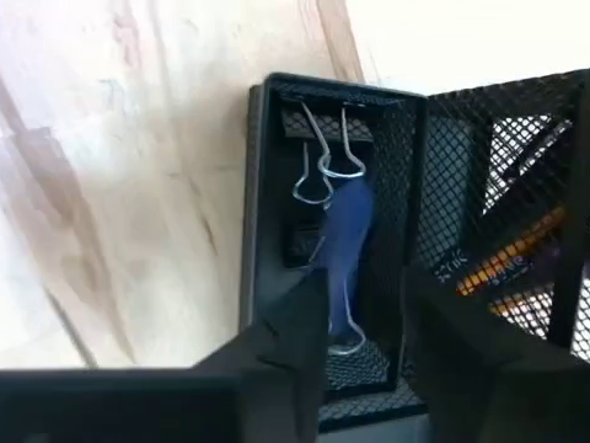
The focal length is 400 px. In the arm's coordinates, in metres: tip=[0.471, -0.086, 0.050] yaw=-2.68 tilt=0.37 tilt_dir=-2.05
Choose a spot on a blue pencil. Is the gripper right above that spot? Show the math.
Blue pencil: pixel (348, 240)
Where the gripper would land: (328, 254)
Error right in the image ~ 0.008 m
Error up in the image ~ 0.005 m
Image right, in the arm's axes = (cos(yaw), sin(yaw)) = (cos(-2.68), sin(-2.68)) = (-0.895, -0.445)
Image up, in the arm's axes = (-sin(yaw), cos(yaw)) = (0.445, -0.895)
Move = error right * image right + error up * image up = 0.008 * (-0.895, -0.445) + 0.005 * (0.445, -0.895) = (-0.005, -0.008) m
New position = tip + move = (0.471, -0.086) + (-0.005, -0.008) = (0.466, -0.094) m
Length of the move = sqrt((-0.005)**2 + (-0.008)**2) = 0.009 m
Lined up (within 0.02 m)? 0.009 < 0.02, so yes
